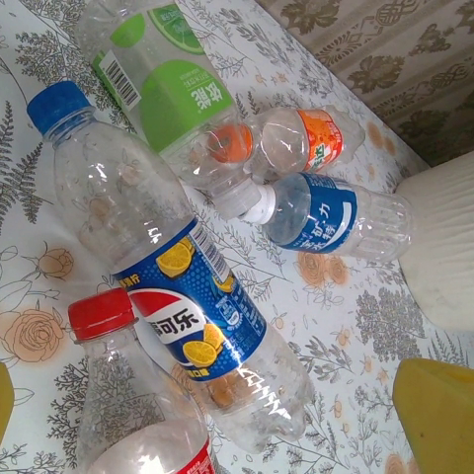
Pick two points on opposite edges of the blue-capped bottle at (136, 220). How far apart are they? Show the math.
True size ≈ 23.3 cm
Edges: (41, 93), (298, 437)
Apparent size = √((298 − 41)² + (437 − 93)²) = 429 px
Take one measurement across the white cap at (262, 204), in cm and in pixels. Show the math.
True size ≈ 3.0 cm
Edges: (252, 222), (272, 188)
Apparent size = √((272 − 252)² + (222 − 188)²) = 39 px
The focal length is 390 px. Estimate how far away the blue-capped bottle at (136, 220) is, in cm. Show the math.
Distance from the camera = focal length × true size / apparent size = 390 × 23.3 / 429 = 21.2 cm
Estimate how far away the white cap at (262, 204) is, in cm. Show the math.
Distance from the camera = focal length × true size / apparent size = 390 × 3.0 / 39 = 30.0 cm
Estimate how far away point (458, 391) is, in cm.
7.2
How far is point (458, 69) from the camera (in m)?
0.502
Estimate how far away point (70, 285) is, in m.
0.214
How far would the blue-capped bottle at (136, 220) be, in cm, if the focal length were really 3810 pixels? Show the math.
Distance from the camera = focal length × true size / apparent size = 3810 × 23.3 / 429 = 206.9 cm
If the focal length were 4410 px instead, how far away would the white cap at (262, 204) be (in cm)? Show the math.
Distance from the camera = focal length × true size / apparent size = 4410 × 3.0 / 39 = 339.2 cm
